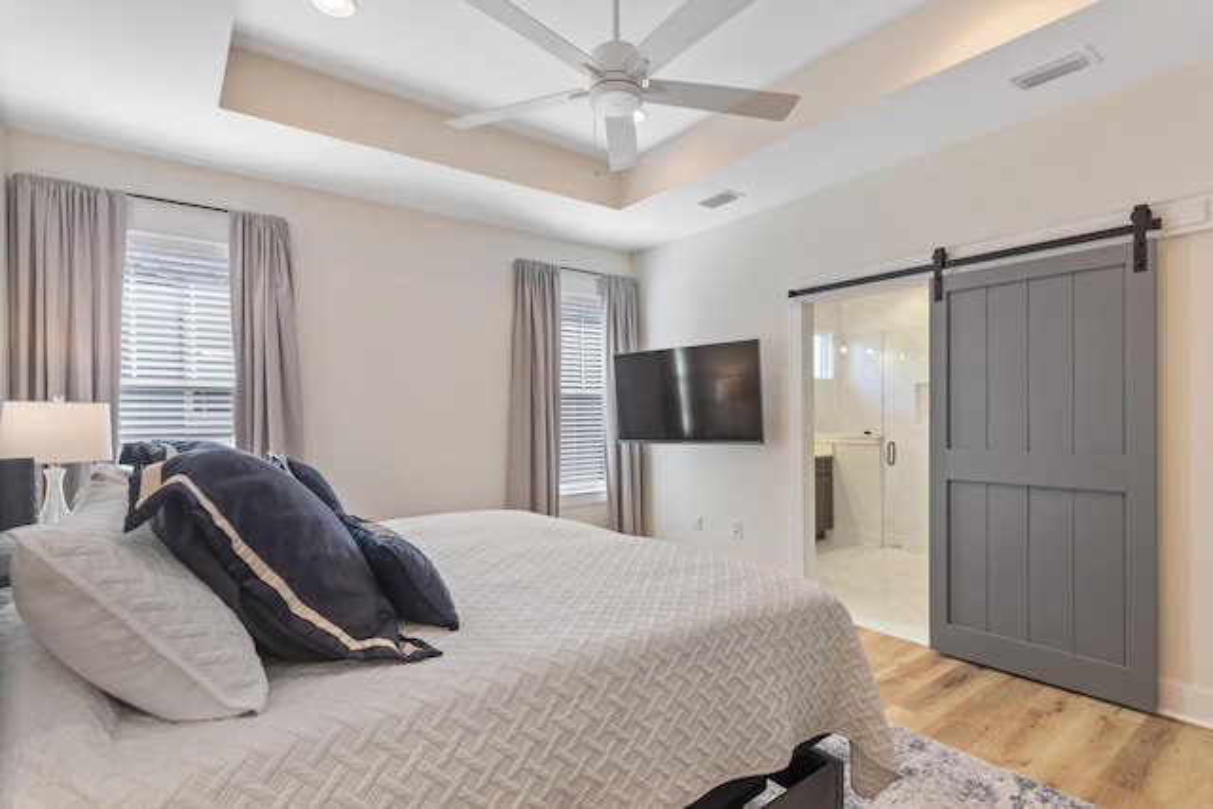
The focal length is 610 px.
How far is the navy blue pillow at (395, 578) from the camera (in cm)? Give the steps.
Edges: (342, 516), (457, 630)
Physical size: about 37.6 cm
Apparent size = sqrt((457 - 342)^2 + (630 - 516)^2) = 162 px
Depth = focal length * physical size / apparent size = 610 * 37.6 / 162 = 141.6 cm
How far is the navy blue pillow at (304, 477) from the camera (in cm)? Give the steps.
Edges: (271, 452), (346, 513)
Physical size: about 31.2 cm
Apparent size = sqrt((346 - 271)^2 + (513 - 452)^2) = 97 px
Depth = focal length * physical size / apparent size = 610 * 31.2 / 97 = 196.2 cm
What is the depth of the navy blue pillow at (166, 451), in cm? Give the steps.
Edges: (118, 462), (223, 444)
Physical size: about 29.3 cm
Apparent size = sqrt((223 - 118)^2 + (462 - 444)^2) = 107 px
Depth = focal length * physical size / apparent size = 610 * 29.3 / 107 = 167.0 cm
